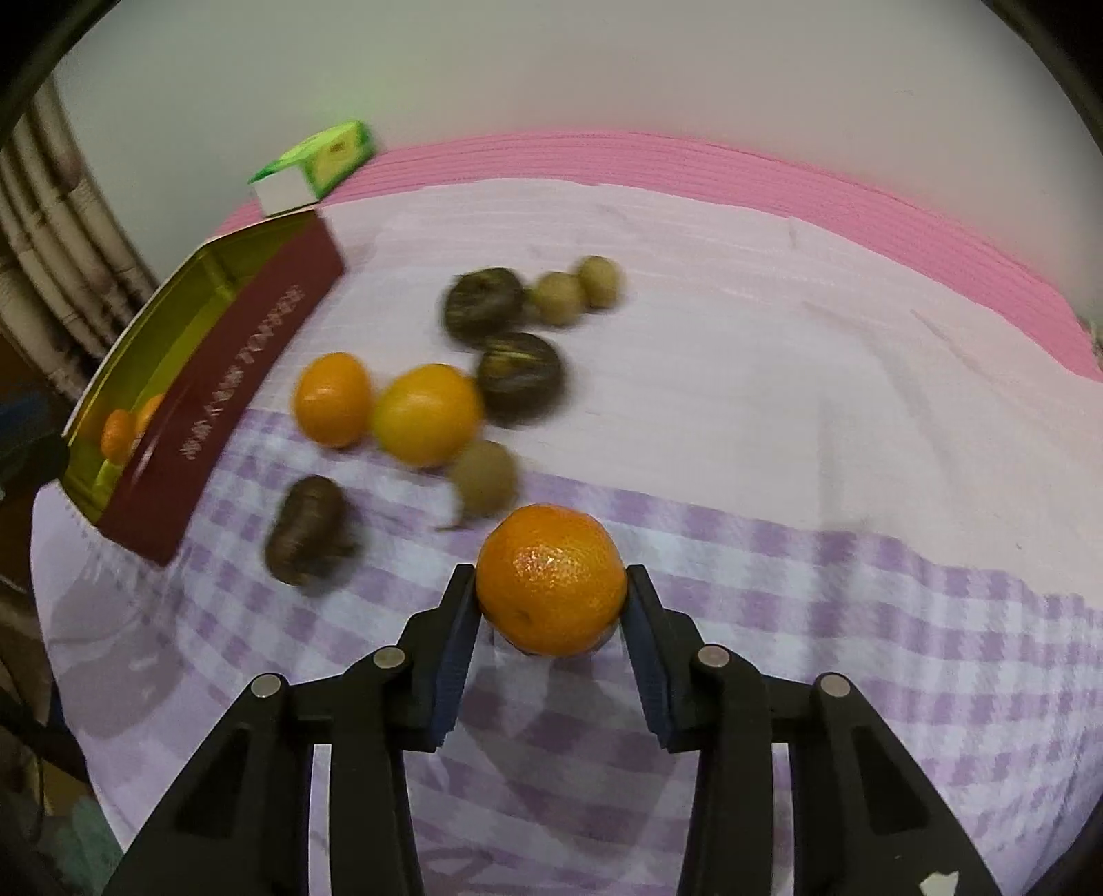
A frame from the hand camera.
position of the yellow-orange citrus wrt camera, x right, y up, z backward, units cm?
[-4.0, 1.8, -13.7]

